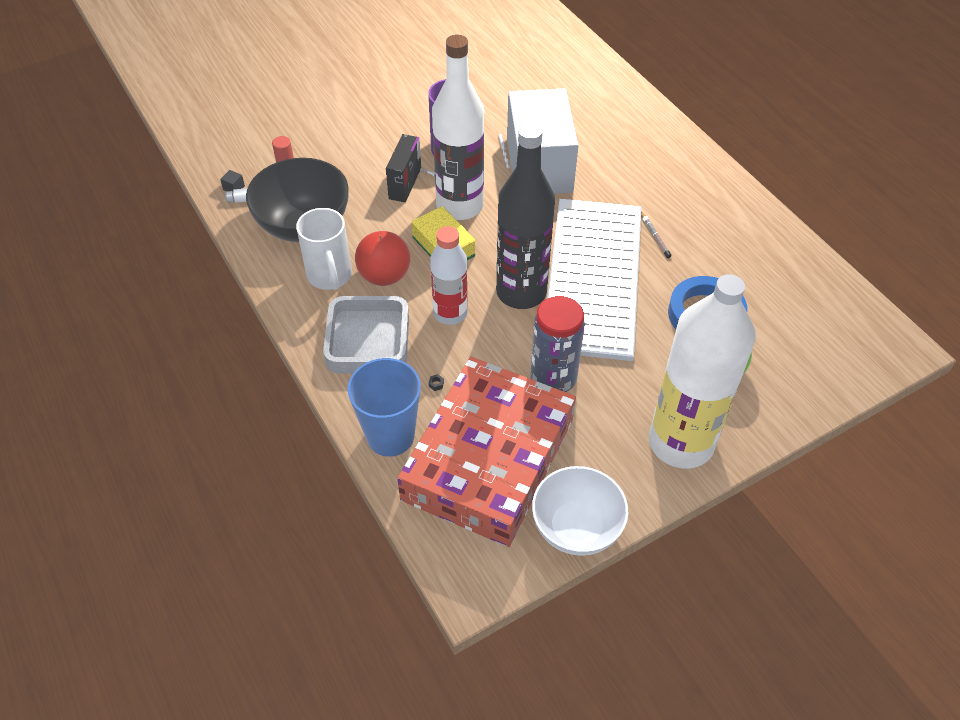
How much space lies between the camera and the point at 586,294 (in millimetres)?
1424

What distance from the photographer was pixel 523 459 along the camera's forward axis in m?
1.203

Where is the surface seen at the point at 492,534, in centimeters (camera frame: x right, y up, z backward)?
(1.5, -21.3, -118.9)

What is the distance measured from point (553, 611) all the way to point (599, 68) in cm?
107.0

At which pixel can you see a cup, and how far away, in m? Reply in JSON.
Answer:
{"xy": [386, 397], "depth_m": 1.278}

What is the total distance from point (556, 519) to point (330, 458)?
1.084 meters

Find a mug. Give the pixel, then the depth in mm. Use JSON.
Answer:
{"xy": [324, 255], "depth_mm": 1388}

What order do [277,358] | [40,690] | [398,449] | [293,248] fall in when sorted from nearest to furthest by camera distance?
[398,449] → [293,248] → [40,690] → [277,358]

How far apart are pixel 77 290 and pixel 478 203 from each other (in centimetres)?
142.7

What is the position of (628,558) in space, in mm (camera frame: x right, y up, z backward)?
(315, -421, -2061)

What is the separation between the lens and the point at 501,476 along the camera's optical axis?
1.188m

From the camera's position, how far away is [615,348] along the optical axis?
1365 millimetres

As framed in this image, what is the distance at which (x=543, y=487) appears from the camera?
1204 millimetres

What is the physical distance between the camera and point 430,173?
5.227 feet

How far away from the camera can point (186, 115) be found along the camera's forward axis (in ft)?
5.530

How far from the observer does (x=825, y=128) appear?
289.7 cm

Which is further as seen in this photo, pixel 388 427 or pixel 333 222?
pixel 333 222

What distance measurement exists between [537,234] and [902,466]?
131.8cm

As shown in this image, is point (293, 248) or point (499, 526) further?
point (293, 248)
